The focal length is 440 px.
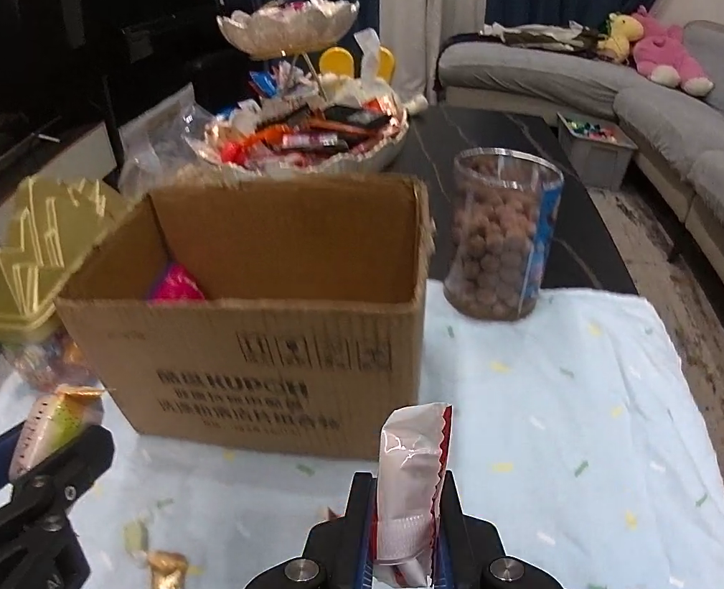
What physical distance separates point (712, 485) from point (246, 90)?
2.67 meters

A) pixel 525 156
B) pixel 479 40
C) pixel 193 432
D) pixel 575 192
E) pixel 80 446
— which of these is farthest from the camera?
pixel 479 40

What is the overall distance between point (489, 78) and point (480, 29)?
2.813 feet

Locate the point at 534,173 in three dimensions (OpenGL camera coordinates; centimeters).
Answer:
(15.9, 11.8, -38.4)

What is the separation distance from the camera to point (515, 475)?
0.932 ft

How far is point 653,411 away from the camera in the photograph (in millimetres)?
310

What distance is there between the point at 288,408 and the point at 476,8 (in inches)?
102.69

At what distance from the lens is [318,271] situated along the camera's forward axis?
374 millimetres

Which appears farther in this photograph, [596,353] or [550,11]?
[550,11]

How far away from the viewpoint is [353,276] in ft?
1.23

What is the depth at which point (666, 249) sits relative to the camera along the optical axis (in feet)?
3.97

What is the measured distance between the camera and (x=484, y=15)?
6.905 ft

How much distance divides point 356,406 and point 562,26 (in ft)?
8.60

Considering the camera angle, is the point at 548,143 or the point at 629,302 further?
the point at 548,143

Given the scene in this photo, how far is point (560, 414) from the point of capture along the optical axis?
32.1 centimetres

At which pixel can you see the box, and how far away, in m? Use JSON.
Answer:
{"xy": [265, 366], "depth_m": 0.241}

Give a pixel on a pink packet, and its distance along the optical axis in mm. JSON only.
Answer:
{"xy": [176, 283], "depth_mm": 370}

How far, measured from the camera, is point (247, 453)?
1.033 feet

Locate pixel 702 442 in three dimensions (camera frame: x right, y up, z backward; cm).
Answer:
(29.3, -11.6, -28.1)
